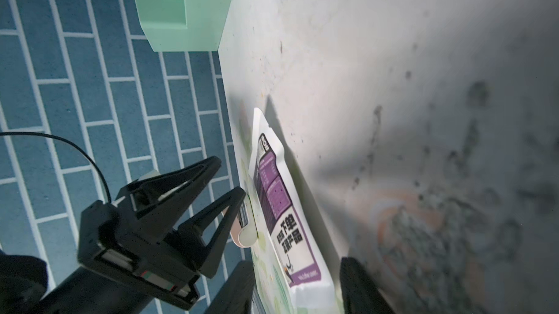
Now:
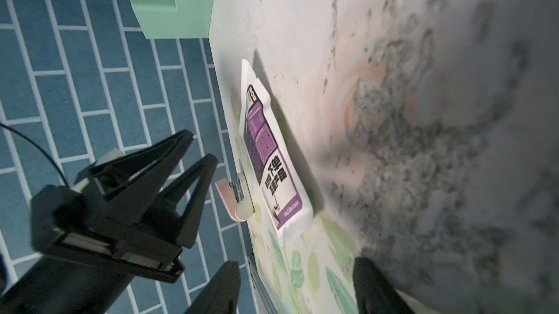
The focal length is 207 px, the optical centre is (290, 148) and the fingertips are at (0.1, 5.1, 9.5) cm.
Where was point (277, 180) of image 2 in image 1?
[291, 241]
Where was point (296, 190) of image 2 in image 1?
[313, 257]
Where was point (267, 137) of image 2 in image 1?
[280, 191]
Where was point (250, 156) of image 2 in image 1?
[260, 201]
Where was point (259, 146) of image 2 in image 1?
[271, 199]
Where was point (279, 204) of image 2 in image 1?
[293, 265]
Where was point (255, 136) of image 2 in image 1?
[267, 188]
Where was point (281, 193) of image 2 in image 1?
[296, 255]
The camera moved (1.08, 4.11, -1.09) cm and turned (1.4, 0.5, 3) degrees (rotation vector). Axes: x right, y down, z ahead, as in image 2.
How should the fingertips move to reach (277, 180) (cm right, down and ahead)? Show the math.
In image 1: (291, 241)
Lens distortion: small
Without the rotation = (291, 241) rotated by (-1.4, -0.5, -3) degrees = (294, 247)
Disparity in y = 247 - 180 = 67 px
Pixels from centre = 247 - 148 = 99 px
Depth = (focal length * move down - pixels from centre * move ahead) / disparity = (207 * 4.11 - 99 * (-1.09)) / 67 = (850.77 - (-107.91)) / 67 = 958.68 / 67 = 14.3 cm
Right of the camera = (x - centre x) * depth / focal length = (277 - 290) * 14.3 / 207 = -0.9 cm
Down from the camera = (y - centre y) * depth / focal length = (180 - 148) * 14.3 / 207 = 2.2 cm
From the fingertips = (right, down, depth) - fingertips = (-0.9, 2.2, 14.3) - (0.1, 5.1, 9.5) = (-1.0, -2.9, 4.8) cm
Between the fingers? no
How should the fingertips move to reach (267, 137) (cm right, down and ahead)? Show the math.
In image 1: (280, 191)
Lens distortion: small
Without the rotation = (280, 191) rotated by (-1.4, -0.5, -3) degrees = (281, 197)
Disparity in y = 197 - 137 = 60 px
Pixels from centre = 197 - 148 = 49 px
Depth = (focal length * move down - pixels from centre * move ahead) / disparity = (207 * 4.11 - 49 * (-1.09)) / 60 = (850.77 - (-53.41)) / 60 = 904.18 / 60 = 15.1 cm
Right of the camera = (x - centre x) * depth / focal length = (267 - 290) * 15.1 / 207 = -1.7 cm
Down from the camera = (y - centre y) * depth / focal length = (137 - 148) * 15.1 / 207 = -0.8 cm
From the fingertips = (right, down, depth) - fingertips = (-1.7, -0.8, 15.1) - (0.1, 5.1, 9.5) = (-1.8, -5.9, 5.6) cm
Between the fingers? no
